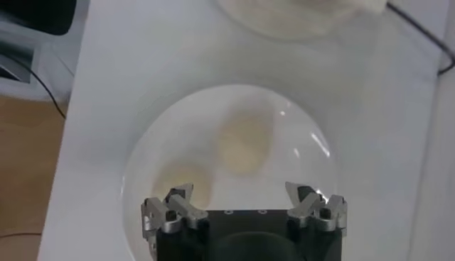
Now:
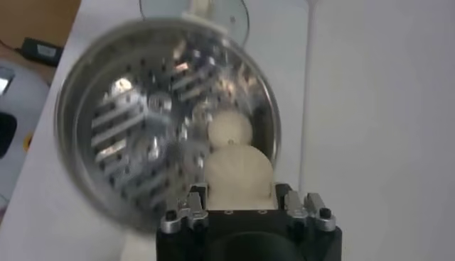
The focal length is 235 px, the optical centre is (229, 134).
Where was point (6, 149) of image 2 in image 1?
[70, 24]
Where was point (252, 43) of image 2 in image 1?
out of view
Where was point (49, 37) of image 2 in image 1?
out of view
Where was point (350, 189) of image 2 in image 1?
out of view
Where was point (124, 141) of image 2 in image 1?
out of view
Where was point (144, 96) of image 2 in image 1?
out of view
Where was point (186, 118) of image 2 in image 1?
out of view
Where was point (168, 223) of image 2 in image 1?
on the gripper
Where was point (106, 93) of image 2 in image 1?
out of view
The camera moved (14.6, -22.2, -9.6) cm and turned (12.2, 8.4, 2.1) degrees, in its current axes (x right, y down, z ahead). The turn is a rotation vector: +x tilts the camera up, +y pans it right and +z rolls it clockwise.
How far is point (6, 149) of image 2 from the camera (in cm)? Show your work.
Match in image 1: (70, 24)
Lens distortion: small
Without the rotation = (70, 24) rotated by (-12.2, -8.4, -2.1) degrees = (26, 78)
Disparity in y = 78 − 149 = -71 px
Pixels from centre = 78 − 134 = -56 px
Depth = (focal length × move down − pixels from centre × move ahead) ÷ disparity = (235 × (-22.2) − (-56) × (-9.6)) ÷ (-71) = (-5217 − 537.6) ÷ (-71) = -5754.6 ÷ (-71) = 81.1 cm
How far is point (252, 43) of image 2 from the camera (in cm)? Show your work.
Match in image 1: out of view, so can't triangulate
Depth by eye ≈ 64.2 cm
